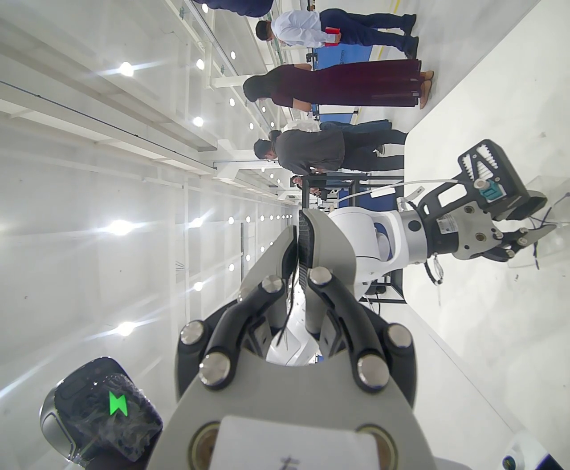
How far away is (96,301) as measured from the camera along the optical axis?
2.47 meters

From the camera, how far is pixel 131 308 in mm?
2880

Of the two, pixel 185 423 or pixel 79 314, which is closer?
pixel 185 423

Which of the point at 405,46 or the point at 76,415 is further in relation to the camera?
the point at 405,46

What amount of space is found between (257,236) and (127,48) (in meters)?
4.59

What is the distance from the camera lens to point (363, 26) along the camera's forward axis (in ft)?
6.21

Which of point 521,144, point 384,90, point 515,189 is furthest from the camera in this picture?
point 384,90

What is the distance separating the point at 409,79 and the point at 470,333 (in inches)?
77.56

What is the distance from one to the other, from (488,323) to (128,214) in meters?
3.60

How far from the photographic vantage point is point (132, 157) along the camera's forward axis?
2837 mm

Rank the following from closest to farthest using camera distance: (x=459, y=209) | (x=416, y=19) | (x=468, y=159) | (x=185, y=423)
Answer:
(x=185, y=423) < (x=468, y=159) < (x=459, y=209) < (x=416, y=19)

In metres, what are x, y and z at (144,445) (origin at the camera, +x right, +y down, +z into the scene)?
(-0.292, 0.425, 0.371)

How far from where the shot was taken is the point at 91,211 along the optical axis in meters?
2.41

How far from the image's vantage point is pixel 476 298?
0.40 metres

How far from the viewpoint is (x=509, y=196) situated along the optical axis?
178 millimetres

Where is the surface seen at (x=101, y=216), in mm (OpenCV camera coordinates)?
(-2384, -147, 2512)

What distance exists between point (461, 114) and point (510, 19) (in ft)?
3.90

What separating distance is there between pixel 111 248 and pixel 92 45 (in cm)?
244.5

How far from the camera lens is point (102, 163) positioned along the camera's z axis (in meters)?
2.50

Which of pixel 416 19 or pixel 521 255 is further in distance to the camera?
pixel 416 19

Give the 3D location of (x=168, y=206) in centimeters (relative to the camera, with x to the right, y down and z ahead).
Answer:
(-202.4, -34.4, 342.5)

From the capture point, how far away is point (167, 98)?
3.20 metres

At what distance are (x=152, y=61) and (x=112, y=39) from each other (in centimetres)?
59.5
